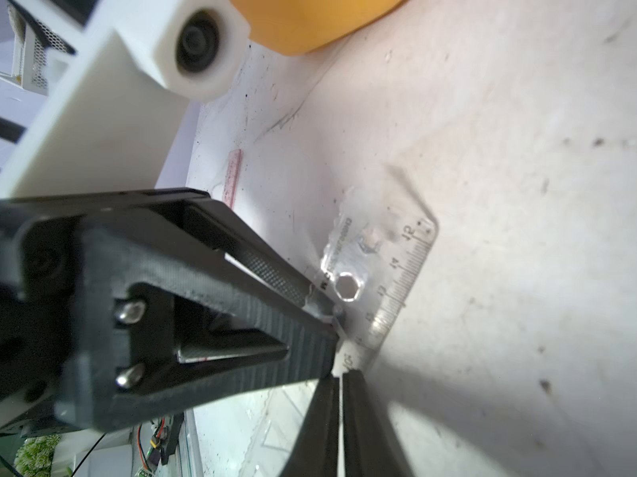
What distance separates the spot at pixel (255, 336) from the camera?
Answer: 10.7 cm
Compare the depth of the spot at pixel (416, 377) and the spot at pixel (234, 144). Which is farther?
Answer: The spot at pixel (234, 144)
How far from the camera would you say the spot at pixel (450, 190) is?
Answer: 7.5 cm
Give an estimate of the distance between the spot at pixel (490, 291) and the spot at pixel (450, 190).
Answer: 2.8 cm
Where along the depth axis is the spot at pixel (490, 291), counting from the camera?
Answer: 6.5 cm
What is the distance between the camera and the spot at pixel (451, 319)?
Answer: 7.3 cm
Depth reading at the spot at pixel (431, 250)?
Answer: 8.0 cm
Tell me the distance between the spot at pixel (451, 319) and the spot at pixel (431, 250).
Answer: 1.9 cm
